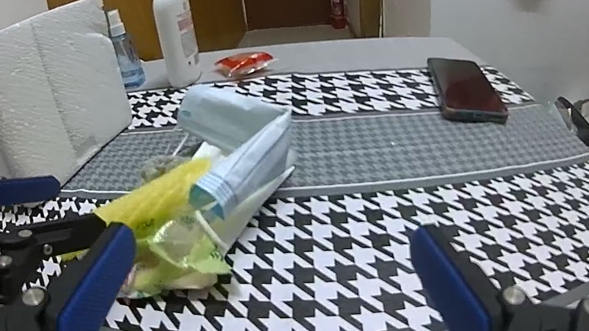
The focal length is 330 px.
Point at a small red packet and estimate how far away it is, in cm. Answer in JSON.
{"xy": [242, 63], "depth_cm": 44.9}
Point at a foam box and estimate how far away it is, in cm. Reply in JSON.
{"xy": [33, 97], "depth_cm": 23.7}
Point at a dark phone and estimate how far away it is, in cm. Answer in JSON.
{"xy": [467, 97], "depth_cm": 31.5}
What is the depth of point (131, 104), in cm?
43.5
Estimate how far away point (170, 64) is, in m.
0.441
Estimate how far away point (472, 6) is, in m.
1.152
